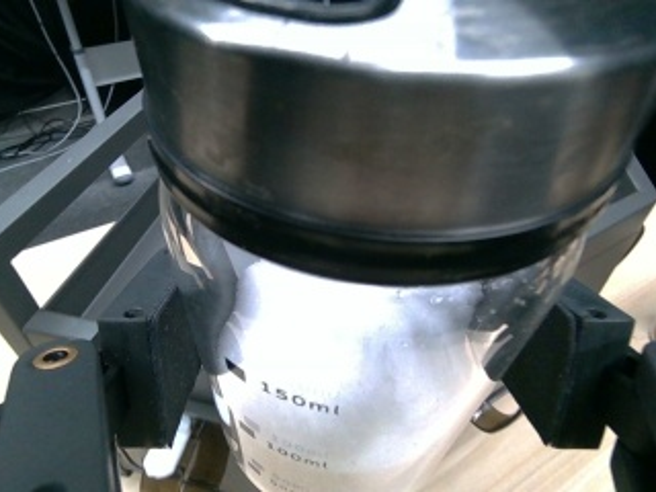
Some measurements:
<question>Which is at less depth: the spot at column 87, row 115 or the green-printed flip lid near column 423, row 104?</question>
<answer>Not in the image</answer>
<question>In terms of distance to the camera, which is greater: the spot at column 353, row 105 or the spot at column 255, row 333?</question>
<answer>spot at column 255, row 333</answer>
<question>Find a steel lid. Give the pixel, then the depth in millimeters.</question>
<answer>column 400, row 124, 39 millimeters</answer>
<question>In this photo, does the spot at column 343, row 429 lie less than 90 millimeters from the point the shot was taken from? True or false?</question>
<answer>True</answer>
